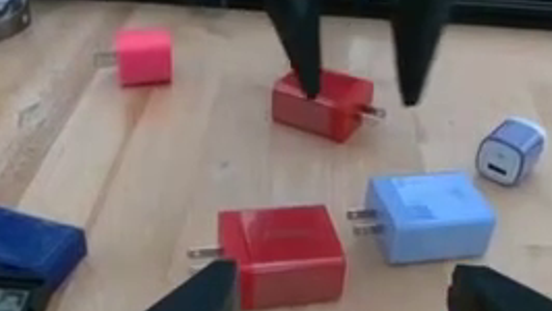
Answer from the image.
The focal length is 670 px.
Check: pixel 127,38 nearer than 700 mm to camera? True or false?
true

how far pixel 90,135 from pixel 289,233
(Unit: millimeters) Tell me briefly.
Approximately 177 mm.

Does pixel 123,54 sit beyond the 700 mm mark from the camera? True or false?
false

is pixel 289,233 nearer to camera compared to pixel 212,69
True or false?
true

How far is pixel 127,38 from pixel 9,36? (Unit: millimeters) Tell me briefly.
Best guess: 126 mm.

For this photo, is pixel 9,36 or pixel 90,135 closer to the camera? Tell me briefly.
The nearer one is pixel 90,135.

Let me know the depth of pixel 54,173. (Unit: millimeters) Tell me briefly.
The camera is 400 mm from pixel 54,173.

